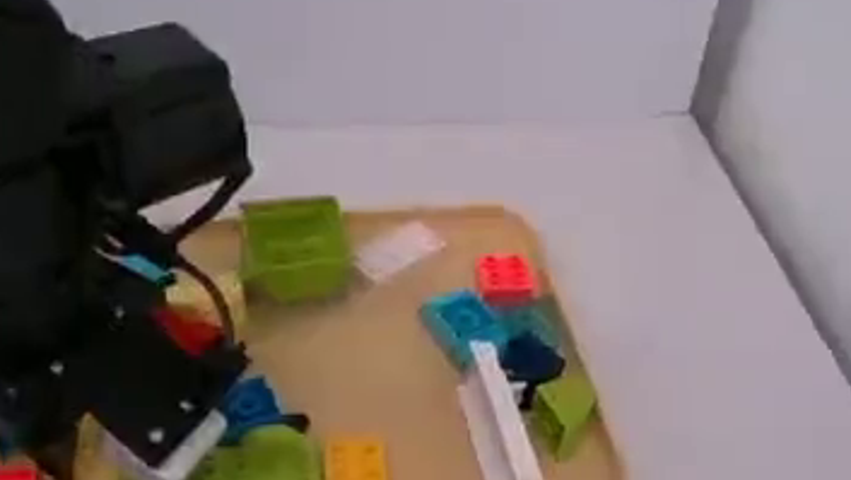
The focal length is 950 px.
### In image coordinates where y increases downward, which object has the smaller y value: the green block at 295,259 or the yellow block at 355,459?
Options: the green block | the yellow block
the green block

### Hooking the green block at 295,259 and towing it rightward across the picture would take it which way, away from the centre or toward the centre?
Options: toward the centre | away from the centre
toward the centre

